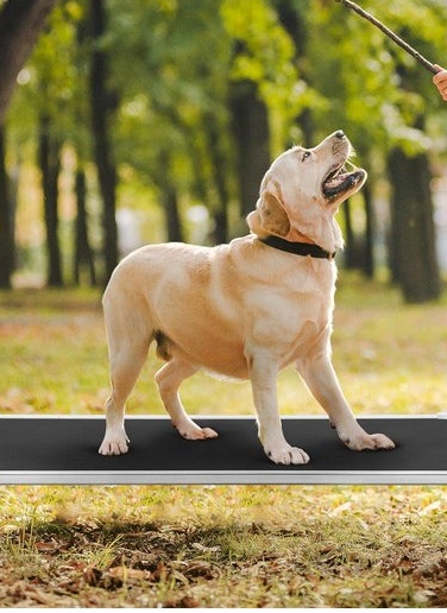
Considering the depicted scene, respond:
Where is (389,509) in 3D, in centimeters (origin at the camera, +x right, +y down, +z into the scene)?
(77, 93, 500)

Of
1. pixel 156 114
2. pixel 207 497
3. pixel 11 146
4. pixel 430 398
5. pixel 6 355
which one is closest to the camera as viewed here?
pixel 207 497

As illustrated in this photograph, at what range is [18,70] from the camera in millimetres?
8555

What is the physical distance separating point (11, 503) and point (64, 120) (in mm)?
14032

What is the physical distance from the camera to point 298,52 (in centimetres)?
1341

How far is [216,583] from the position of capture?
13.3ft

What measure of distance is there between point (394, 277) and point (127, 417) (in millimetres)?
15111

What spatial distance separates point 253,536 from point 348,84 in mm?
8023

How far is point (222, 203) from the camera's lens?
1997 cm

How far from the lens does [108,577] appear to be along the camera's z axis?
410cm

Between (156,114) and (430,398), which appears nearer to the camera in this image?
(430,398)

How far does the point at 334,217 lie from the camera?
163 inches

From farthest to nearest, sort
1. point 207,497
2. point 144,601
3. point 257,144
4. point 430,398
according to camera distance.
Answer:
point 257,144 → point 430,398 → point 207,497 → point 144,601

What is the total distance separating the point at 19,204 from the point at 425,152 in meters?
19.6

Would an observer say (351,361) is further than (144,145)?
No

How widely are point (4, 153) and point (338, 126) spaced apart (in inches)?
214

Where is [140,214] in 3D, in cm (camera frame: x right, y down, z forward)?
(-319, -356, 4144)

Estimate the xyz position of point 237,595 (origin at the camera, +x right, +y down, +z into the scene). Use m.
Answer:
(0.05, 1.03, 3.95)

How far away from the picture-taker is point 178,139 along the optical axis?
19.2 metres

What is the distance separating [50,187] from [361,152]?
584cm

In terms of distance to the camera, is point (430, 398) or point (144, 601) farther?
point (430, 398)

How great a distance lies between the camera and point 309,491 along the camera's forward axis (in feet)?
17.6

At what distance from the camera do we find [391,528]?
470 centimetres
